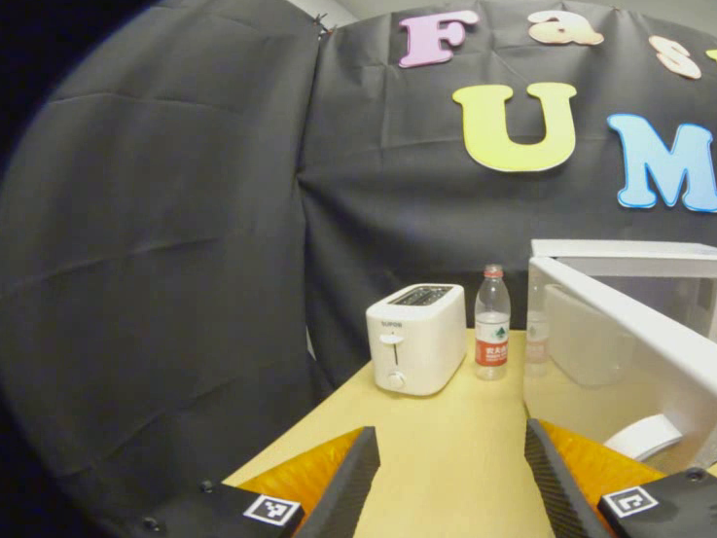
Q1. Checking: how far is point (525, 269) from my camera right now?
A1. ~69.7 centimeters

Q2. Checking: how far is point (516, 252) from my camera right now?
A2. ~70.5 centimeters

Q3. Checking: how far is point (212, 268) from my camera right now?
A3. ~69.9 centimeters

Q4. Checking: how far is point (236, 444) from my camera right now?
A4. ~67.4 centimeters

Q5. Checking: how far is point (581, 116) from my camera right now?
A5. ~58.8 centimeters

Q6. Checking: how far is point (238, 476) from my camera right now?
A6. ~31.6 centimeters

